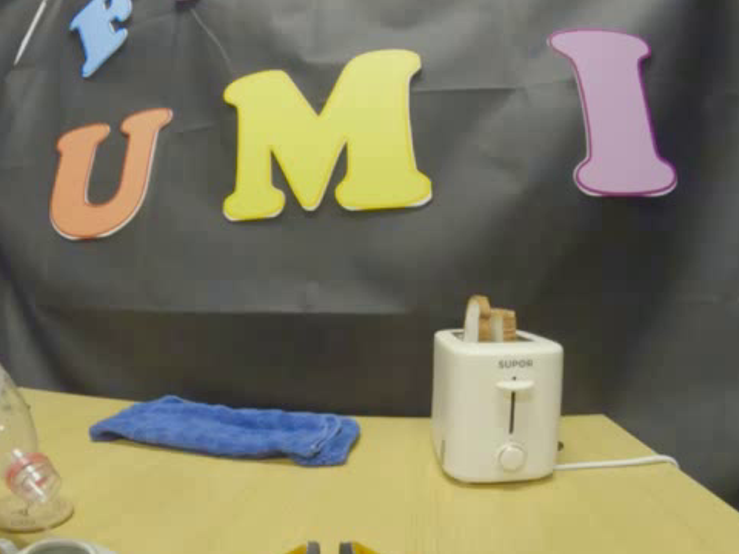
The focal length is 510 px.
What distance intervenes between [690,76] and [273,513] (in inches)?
33.34

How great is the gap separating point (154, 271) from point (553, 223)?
682mm

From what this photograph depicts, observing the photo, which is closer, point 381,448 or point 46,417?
point 381,448

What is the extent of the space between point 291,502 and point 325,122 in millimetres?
647

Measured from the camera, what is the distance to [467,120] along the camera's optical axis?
2.281 ft

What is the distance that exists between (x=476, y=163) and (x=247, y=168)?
15.41 inches

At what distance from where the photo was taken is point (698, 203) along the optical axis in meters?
0.57

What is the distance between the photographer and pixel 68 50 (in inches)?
40.72

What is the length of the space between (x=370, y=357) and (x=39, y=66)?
1.28 metres

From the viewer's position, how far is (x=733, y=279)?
0.55 m

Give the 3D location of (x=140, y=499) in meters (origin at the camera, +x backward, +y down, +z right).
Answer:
(-0.401, 0.247, -0.227)

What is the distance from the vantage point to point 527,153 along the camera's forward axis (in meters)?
0.65

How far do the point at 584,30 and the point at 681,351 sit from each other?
560mm

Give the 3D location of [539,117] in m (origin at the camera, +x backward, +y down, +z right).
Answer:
(-0.647, -0.265, 0.246)

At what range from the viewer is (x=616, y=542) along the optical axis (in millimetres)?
301

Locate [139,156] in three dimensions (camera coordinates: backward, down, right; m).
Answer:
(-0.902, -0.294, -0.463)

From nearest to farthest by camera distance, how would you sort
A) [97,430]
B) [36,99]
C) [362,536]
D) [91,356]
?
[362,536]
[97,430]
[91,356]
[36,99]

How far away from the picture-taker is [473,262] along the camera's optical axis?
26.89 inches

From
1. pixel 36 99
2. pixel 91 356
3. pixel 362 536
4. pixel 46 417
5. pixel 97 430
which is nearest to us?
pixel 362 536

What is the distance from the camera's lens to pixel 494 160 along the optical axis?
0.67 metres

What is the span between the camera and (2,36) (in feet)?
3.31

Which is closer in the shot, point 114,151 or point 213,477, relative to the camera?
point 213,477

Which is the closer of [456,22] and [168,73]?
[456,22]
